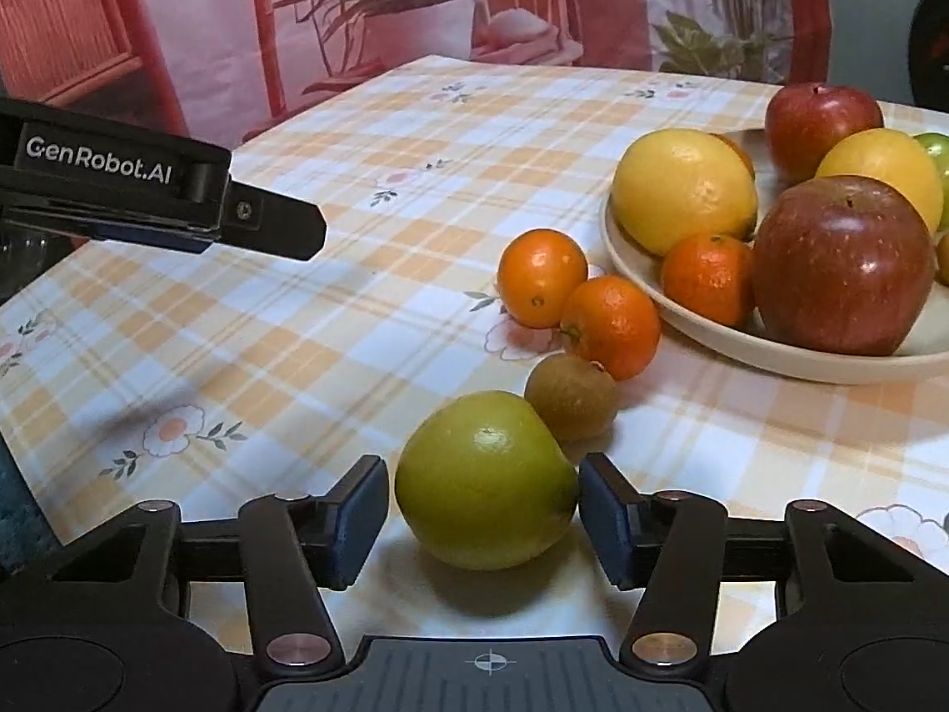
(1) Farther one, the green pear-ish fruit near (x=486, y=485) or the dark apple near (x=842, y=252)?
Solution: The dark apple
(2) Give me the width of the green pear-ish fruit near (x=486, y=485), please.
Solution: 1.4 inches
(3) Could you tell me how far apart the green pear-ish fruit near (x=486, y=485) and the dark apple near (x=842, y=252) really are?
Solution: 4.7 inches
